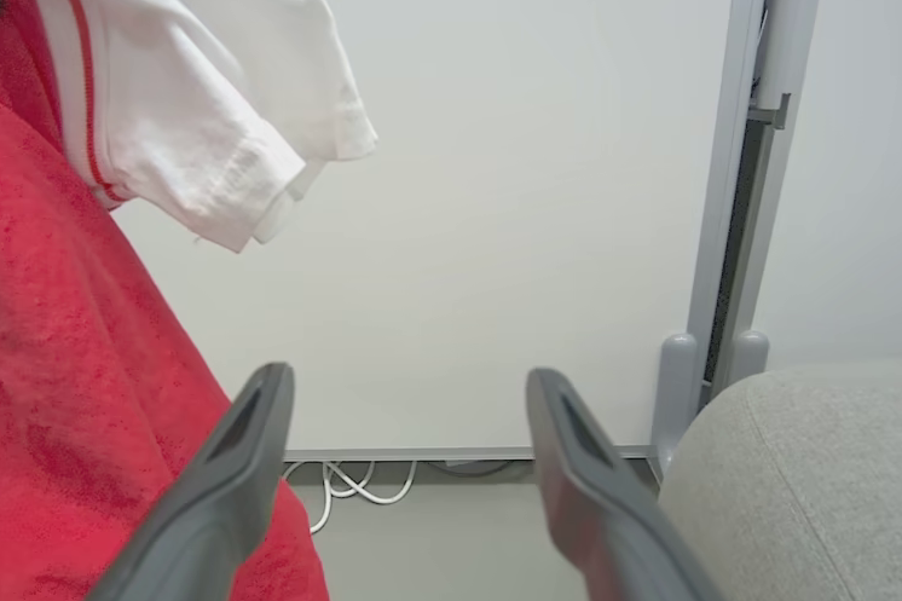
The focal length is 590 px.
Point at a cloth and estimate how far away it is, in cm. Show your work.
Pixel: (212, 108)
Opposite edges: (61, 103), (334, 28)
Span in the image = √((334 - 61)² + (103 - 28)²) = 283 px
True span ≈ 7.9 cm
Distance from the camera = focal length · true span / span in the image = 590 · 7.9 / 283 = 16.5 cm
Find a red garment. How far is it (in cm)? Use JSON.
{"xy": [35, 402], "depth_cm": 15.3}
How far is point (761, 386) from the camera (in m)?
0.43
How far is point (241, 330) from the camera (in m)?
0.74
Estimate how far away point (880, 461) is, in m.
0.32
